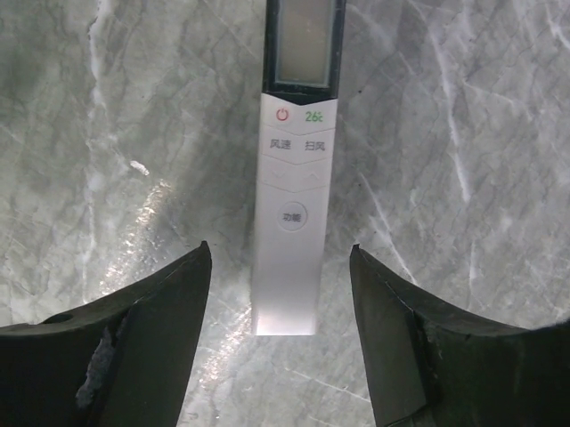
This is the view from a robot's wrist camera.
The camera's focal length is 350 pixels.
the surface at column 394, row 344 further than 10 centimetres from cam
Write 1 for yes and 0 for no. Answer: 0
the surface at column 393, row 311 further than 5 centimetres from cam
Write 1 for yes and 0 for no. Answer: 1
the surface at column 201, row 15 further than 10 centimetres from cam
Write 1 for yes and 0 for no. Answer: 1
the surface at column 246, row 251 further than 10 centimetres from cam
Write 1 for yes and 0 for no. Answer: 1
